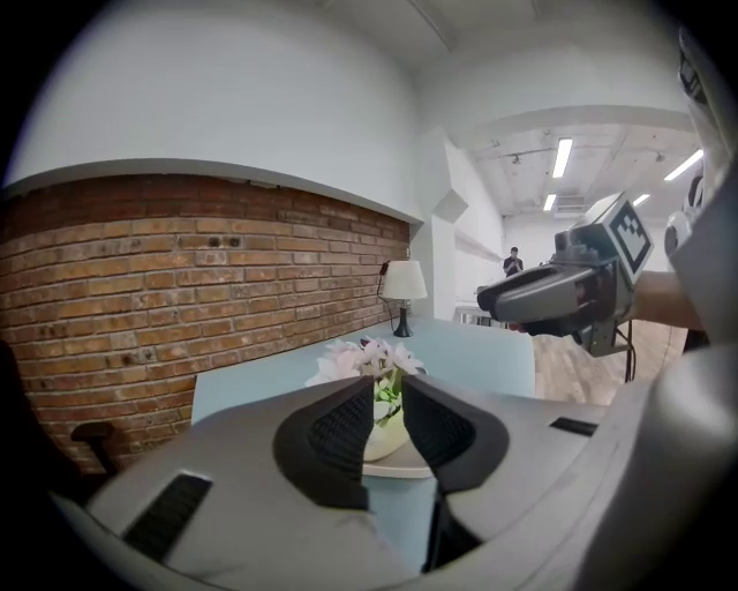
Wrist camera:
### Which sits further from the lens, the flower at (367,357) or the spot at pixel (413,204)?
spot at pixel (413,204)

